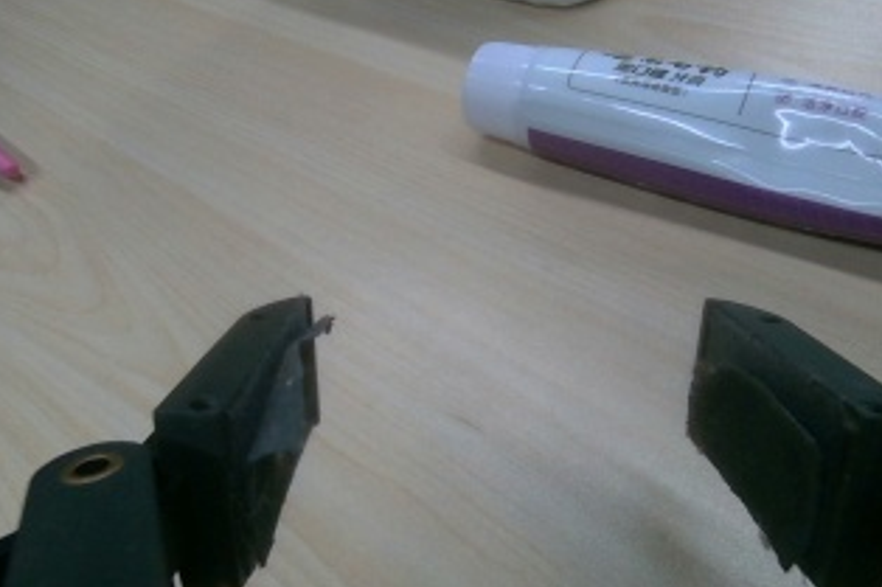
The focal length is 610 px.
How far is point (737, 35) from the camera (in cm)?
20.9
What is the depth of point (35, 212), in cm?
21.8
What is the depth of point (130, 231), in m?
0.204
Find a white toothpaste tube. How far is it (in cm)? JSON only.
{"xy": [801, 155], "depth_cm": 14.5}
